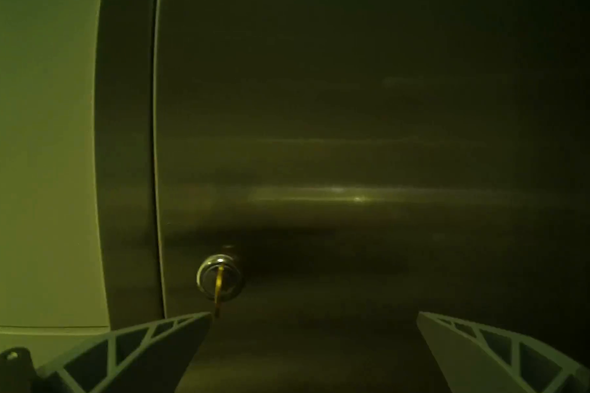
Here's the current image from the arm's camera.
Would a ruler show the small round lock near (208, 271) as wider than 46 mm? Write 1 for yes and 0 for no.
0
